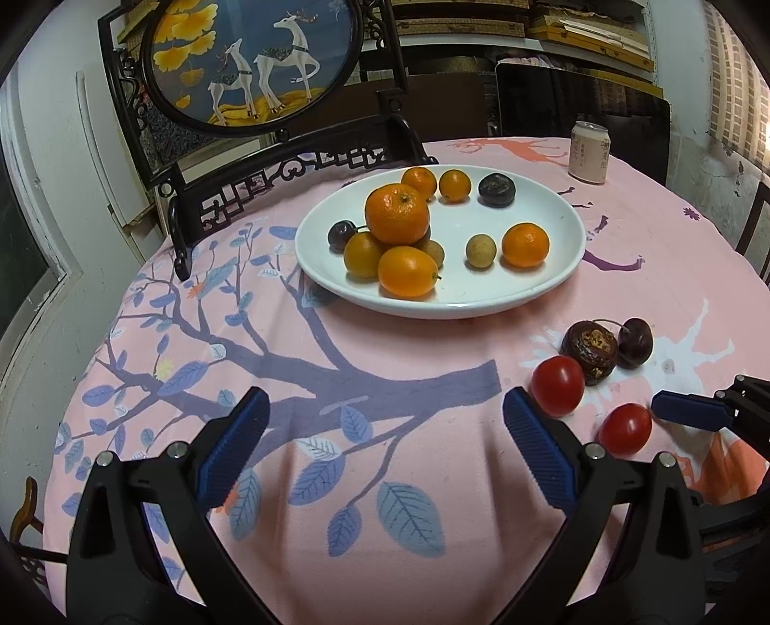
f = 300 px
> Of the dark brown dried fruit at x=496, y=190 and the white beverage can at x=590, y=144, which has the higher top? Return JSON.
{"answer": "white beverage can"}
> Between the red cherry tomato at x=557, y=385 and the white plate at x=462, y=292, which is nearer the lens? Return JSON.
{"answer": "red cherry tomato"}
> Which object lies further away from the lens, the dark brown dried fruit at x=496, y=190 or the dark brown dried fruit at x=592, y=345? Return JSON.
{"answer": "dark brown dried fruit at x=496, y=190"}
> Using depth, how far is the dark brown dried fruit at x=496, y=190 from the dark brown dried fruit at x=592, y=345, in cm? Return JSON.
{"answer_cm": 20.3}
